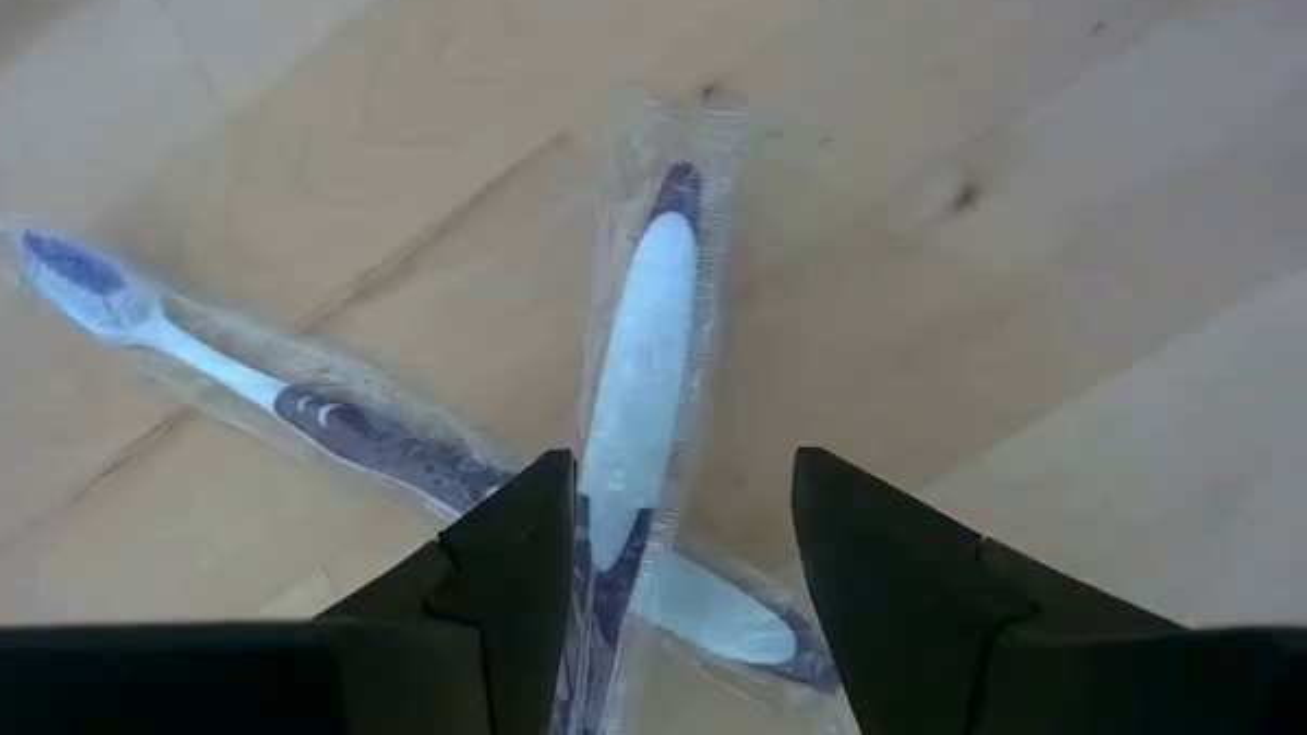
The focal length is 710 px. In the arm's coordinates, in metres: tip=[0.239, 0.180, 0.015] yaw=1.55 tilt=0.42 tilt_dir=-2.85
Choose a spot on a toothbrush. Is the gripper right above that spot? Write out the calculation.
Toothbrush: at (703, 605)
Going straight down, the gripper lands at: (682, 465)
Error right in the picture ≈ 0.004 m
Error up in the picture ≈ -0.025 m
Picture right, in the arm's axes = (cos(yaw), sin(yaw)) = (cos(1.55), sin(1.55)) = (0.021, 1.000)
Picture up, in the arm's axes = (-sin(yaw), cos(yaw)) = (-1.000, 0.021)
Move = error right × picture right + error up × picture up = 0.004 × (0.021, 1.000) + (-0.025) × (-1.000, 0.021) = (0.025, 0.003) m
Goal = tip + move = (0.239, 0.180) + (0.025, 0.003) = (0.264, 0.183) m
Distance to move = √(0.025² + 0.003²) = 0.025 m
Lined up (within 0.02 m)? 0.025 ≥ 0.02, so no
